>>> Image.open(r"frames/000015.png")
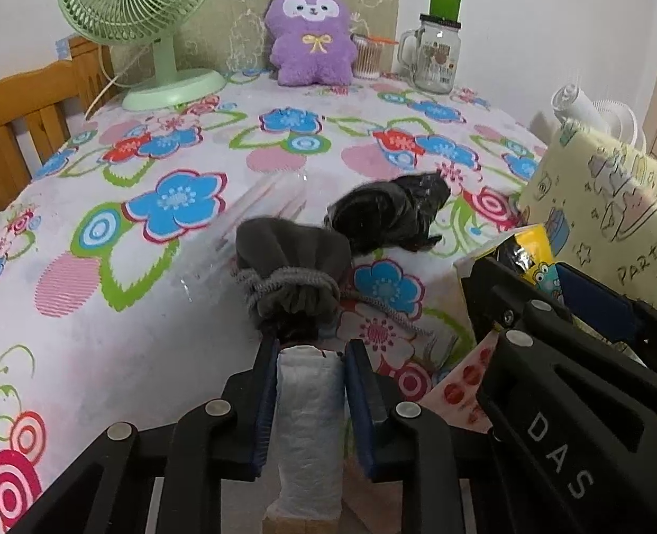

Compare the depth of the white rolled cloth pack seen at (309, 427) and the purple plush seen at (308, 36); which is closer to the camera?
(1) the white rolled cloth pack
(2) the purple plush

(1) the white rolled cloth pack

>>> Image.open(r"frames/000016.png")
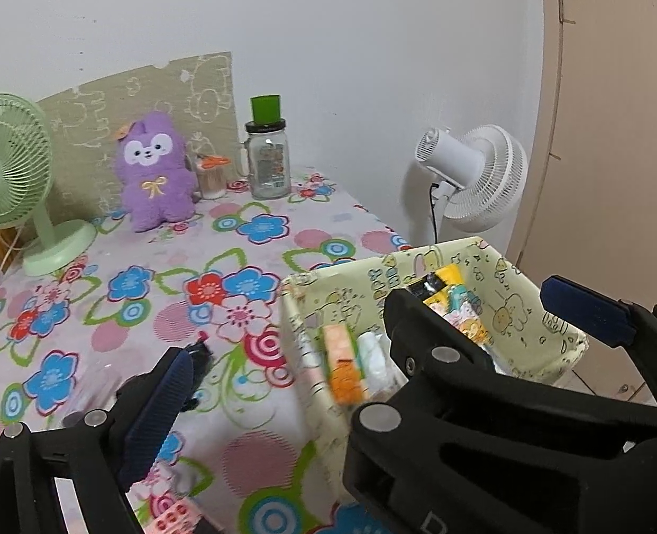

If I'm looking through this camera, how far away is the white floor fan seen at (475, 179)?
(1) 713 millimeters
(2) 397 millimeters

(1) 713 millimeters

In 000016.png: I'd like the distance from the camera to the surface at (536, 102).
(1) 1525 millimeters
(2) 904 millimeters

(2) 904 millimeters

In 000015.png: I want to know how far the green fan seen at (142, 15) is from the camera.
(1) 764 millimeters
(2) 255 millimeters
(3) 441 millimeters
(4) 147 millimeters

(2) 255 millimeters

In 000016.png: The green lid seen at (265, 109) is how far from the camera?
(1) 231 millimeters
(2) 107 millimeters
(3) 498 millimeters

(3) 498 millimeters

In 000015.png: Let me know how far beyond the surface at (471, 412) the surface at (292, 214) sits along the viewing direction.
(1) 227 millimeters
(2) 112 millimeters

(2) 112 millimeters

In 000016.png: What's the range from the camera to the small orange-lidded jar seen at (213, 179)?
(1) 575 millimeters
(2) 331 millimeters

(1) 575 millimeters

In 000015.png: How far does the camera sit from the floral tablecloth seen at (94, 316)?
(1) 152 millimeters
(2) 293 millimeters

(1) 152 millimeters

